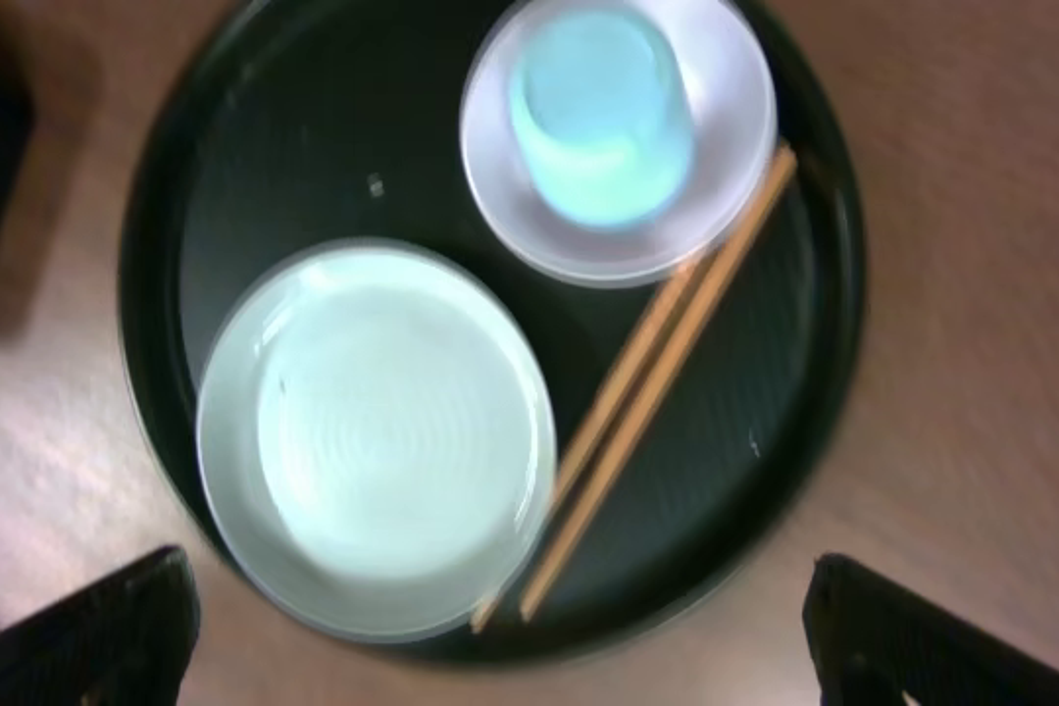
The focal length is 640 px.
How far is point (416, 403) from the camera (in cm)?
32.3
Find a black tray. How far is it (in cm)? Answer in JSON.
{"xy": [304, 148], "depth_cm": 33.7}
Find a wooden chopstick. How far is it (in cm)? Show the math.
Position in the image: (705, 297)
Opposite edges: (521, 615), (789, 152)
Span in pixels = √((789 - 521)² + (615 - 152)²) = 535 px
Physical span ≈ 24.7 cm
Distance from the camera = focal length · physical span / span in pixels = 640 · 24.7 / 535 = 29.5 cm
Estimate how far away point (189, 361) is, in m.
0.357
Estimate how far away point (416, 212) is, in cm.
32.3
